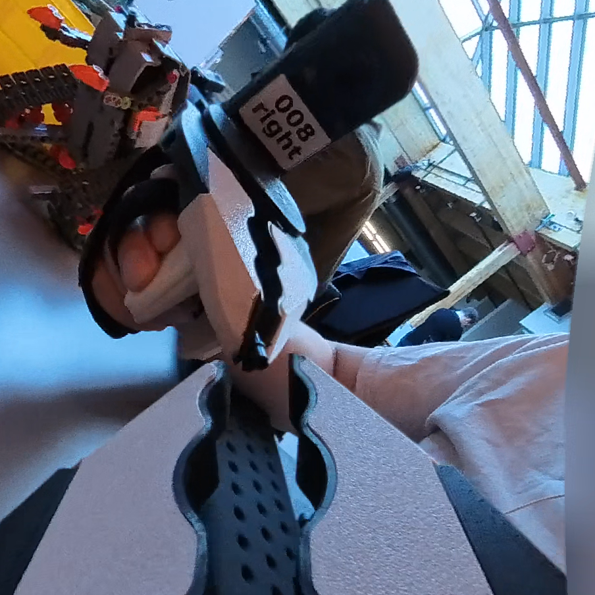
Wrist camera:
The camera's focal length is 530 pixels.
The distance from the camera to the black-and-red brick model at (83, 108) is 46 cm.
The distance from the camera to the long black studded strip at (247, 567) is 24 cm.
The distance from the camera to the surface at (235, 505) is 28 cm.
The distance from the camera to the surface at (302, 499) is 44 cm.
The distance from the camera to the surface at (49, 430) is 23 cm.
The distance from the camera to the surface at (79, 569) is 7 cm.
Along the camera's viewing axis, the surface at (274, 391) is 43 cm out.
